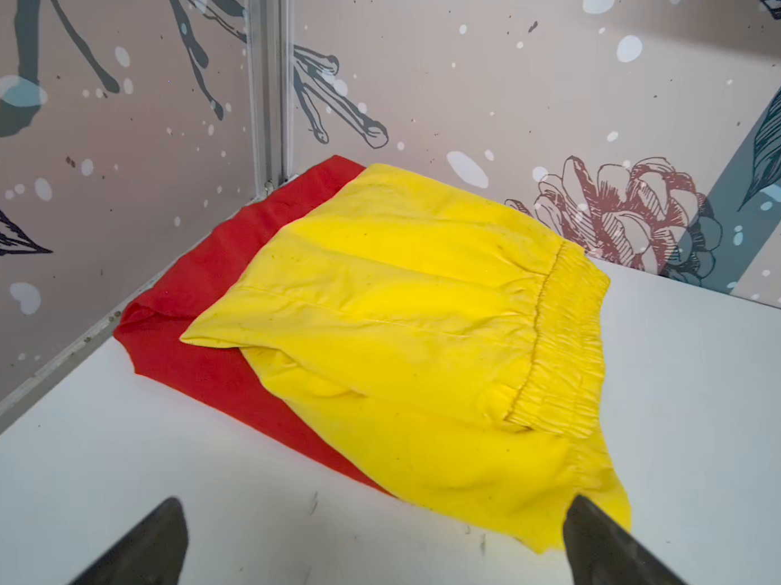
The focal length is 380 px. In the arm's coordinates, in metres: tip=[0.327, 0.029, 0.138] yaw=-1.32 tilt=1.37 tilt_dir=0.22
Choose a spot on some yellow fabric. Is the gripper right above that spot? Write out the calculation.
Yellow fabric: at (410, 313)
Going straight down, the gripper lands: below the picture
Gap right in the picture ~ 0.038 m
Gap up in the picture ~ 0.147 m
Picture right, in the arm's axes = (cos(yaw), sin(yaw)) = (cos(-1.32), sin(-1.32)) = (0.248, -0.969)
Picture up, in the arm's axes = (-sin(yaw), cos(yaw)) = (0.969, 0.248)
Move = gap right * picture right + gap up * picture up = 0.038 * (0.248, -0.969) + 0.147 * (0.969, 0.248) = (0.152, 0.000) m
New position = tip + move = (0.327, 0.029) + (0.152, 0.000) = (0.479, 0.029) m
Length of the move = sqrt(0.152**2 + 0.000**2) = 0.152 m
Lined up (within 0.02 m)? 0.152 >= 0.02, so no
